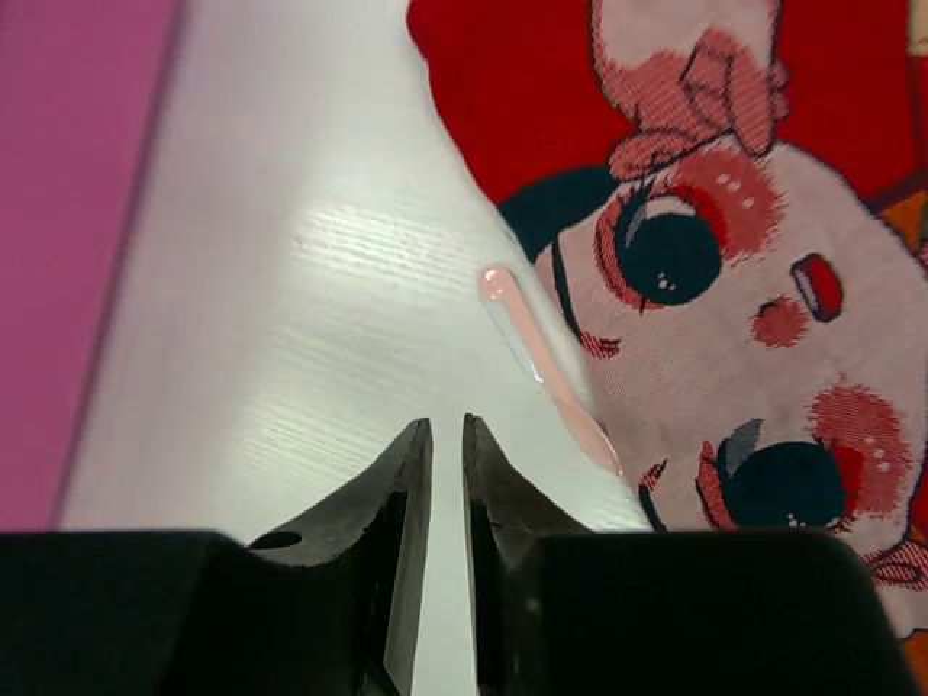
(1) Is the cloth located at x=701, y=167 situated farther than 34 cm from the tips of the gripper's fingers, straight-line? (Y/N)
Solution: N.
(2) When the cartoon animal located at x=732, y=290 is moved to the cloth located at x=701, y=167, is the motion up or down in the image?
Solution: Up.
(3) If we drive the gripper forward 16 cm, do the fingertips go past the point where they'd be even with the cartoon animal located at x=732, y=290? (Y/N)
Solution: Y.
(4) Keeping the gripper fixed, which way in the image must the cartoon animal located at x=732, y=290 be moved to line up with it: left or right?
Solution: Left.
